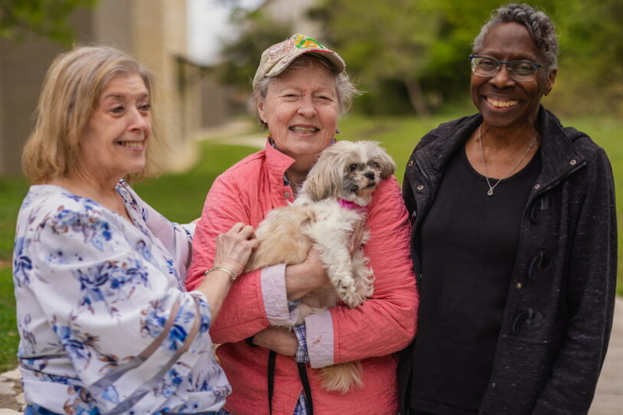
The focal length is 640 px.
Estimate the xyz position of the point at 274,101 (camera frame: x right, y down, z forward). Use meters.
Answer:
(-0.16, -0.46, 2.81)

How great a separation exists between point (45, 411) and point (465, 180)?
175 centimetres

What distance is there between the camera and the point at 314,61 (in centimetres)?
281

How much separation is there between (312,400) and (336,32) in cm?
3728

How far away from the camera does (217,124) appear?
6009 centimetres

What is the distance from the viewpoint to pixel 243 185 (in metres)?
2.79

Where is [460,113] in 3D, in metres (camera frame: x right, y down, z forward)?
(8.32, -5.24, 35.86)

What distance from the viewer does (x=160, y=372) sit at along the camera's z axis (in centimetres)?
206

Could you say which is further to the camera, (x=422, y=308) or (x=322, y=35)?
(x=322, y=35)

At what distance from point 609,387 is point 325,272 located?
153 inches

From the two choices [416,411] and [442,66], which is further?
[442,66]

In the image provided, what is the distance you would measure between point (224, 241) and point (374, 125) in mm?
30518

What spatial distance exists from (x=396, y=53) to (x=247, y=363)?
34.0 m

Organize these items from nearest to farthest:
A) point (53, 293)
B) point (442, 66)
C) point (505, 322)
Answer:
point (53, 293), point (505, 322), point (442, 66)

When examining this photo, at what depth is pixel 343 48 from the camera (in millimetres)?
38543

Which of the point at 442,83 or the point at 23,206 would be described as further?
the point at 442,83

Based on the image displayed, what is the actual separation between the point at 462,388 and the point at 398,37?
33.8 metres

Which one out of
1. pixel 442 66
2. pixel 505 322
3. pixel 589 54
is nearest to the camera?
pixel 505 322

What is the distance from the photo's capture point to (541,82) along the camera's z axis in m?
2.46

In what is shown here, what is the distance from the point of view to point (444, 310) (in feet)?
8.24

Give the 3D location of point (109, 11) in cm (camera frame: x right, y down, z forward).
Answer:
(-659, -641, 2099)

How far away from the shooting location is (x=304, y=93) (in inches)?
110

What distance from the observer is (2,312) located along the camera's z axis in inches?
222
